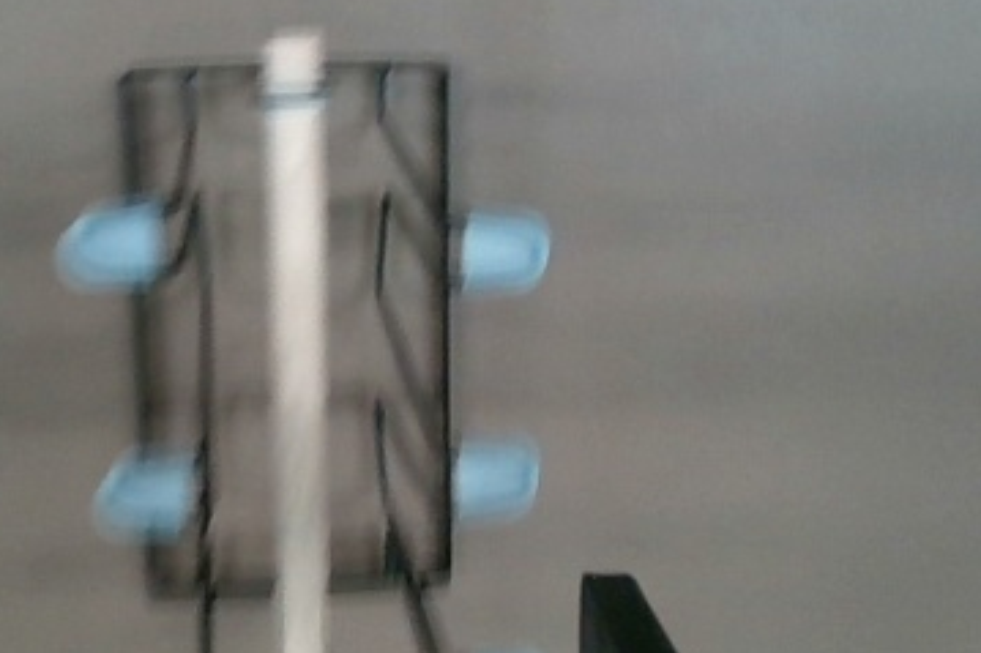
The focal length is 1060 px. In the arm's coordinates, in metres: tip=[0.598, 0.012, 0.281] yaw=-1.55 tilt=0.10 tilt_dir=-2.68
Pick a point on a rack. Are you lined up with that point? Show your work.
Rack: at (288, 321)
Where the gripper would land: (280, 360)
Gap right in the picture: about 0.002 m
Gap up in the picture: about 0.011 m
Picture right, in the arm's axes = (cos(yaw), sin(yaw)) = (cos(-1.55), sin(-1.55)) = (0.021, -1.000)
Picture up, in the arm's axes = (-sin(yaw), cos(yaw)) = (1.000, 0.021)
Move = gap right * picture right + gap up * picture up = 0.002 * (0.021, -1.000) + 0.011 * (1.000, 0.021) = (0.011, -0.002) m
Target = tip + move = (0.598, 0.012) + (0.011, -0.002) = (0.609, 0.010) m
Distance to move = sqrt(0.011^2 + (-0.002)^2) = 0.011 m
Lined up (within 0.02 m)? 0.011 < 0.02, so yes
